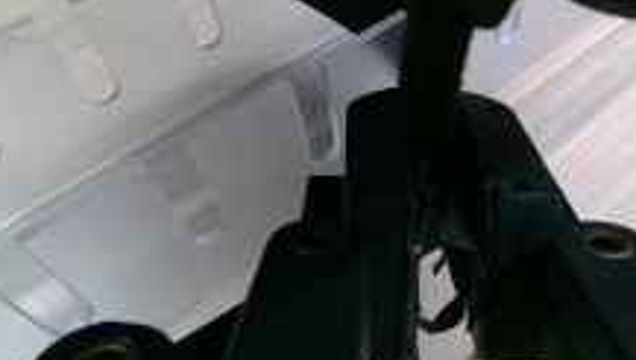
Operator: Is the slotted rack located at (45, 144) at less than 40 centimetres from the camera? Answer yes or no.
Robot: Yes
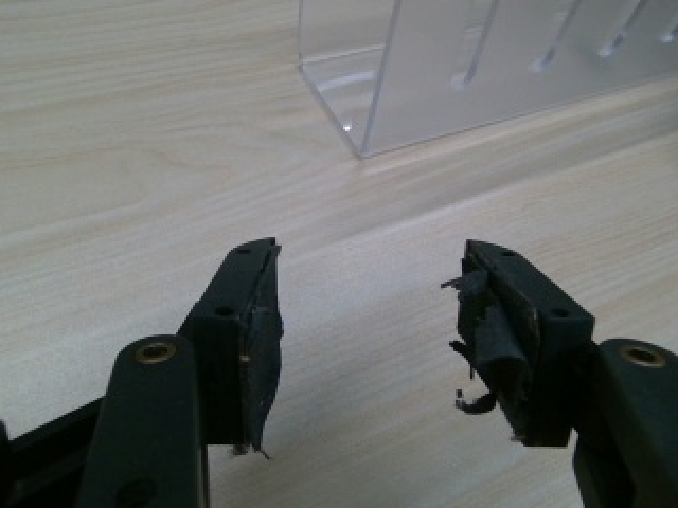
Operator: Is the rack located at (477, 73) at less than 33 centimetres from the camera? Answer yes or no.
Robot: Yes
